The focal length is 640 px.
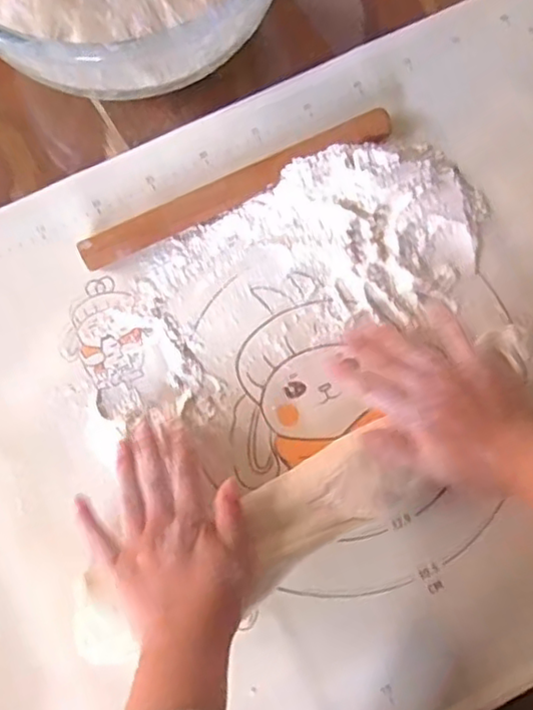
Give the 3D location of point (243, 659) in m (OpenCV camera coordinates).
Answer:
(-0.016, 0.213, 0.450)

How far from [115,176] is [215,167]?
3.36 inches

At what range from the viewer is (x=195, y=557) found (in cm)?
40.5

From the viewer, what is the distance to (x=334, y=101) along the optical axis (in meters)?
0.55

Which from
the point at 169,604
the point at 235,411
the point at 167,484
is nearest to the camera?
the point at 169,604

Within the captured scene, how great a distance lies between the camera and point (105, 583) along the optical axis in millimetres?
422

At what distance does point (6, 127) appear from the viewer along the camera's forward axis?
0.55m

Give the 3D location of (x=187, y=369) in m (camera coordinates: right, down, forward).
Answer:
(-0.061, 0.011, 0.493)

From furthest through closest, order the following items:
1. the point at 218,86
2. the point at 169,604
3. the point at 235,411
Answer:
the point at 218,86 > the point at 235,411 > the point at 169,604

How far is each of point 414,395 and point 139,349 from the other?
0.690 ft

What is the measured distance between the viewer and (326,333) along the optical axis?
499mm

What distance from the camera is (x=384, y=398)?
17.50 inches

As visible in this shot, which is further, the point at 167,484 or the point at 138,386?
the point at 138,386

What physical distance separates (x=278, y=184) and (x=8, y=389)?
0.871 ft

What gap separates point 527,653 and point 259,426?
242 mm

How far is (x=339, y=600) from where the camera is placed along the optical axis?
458 mm

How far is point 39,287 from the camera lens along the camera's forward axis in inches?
20.05

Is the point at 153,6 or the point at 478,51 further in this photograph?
the point at 478,51

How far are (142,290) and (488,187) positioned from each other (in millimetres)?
295

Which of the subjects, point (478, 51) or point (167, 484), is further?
point (478, 51)

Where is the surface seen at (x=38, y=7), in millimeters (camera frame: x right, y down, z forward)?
(-181, -276, 499)

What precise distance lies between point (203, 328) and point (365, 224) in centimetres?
15.3

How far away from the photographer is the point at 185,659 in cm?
36.5
